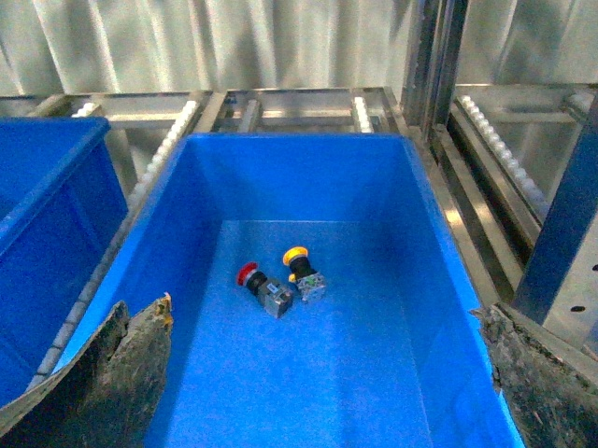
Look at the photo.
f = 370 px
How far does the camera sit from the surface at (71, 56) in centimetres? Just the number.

110.3

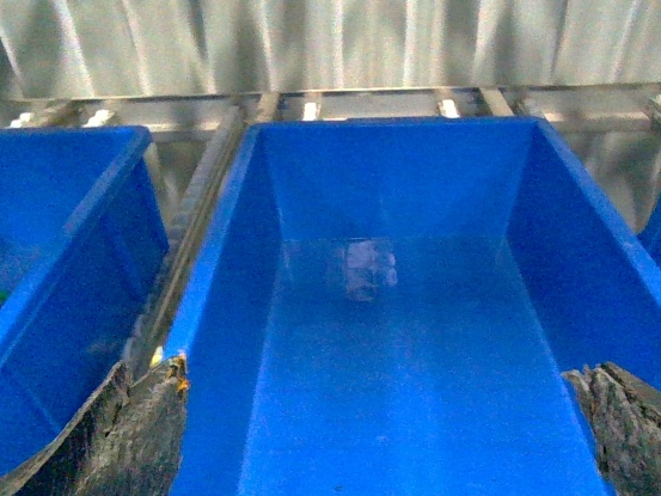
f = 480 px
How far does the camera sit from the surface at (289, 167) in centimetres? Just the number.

66.8

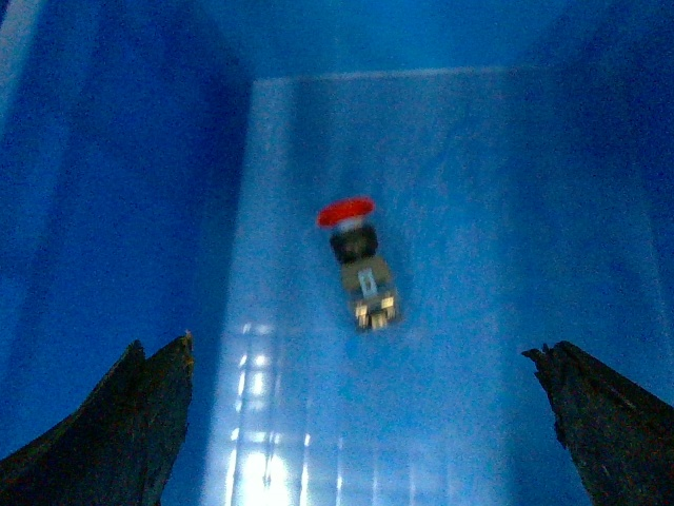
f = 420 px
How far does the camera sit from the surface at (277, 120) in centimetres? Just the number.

34.2

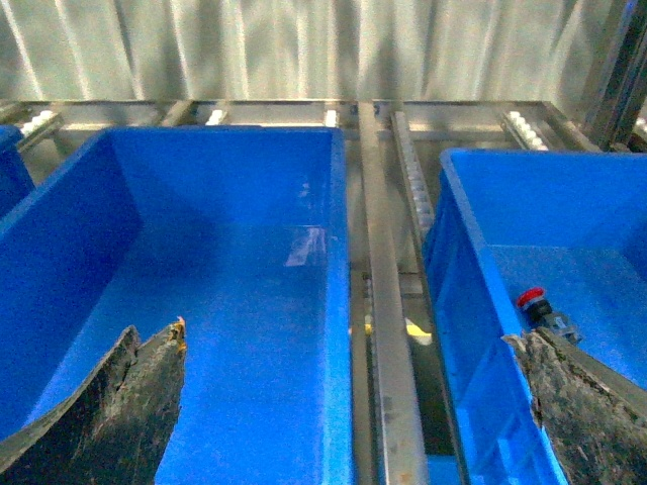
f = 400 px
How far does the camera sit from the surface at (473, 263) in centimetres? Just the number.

40.1

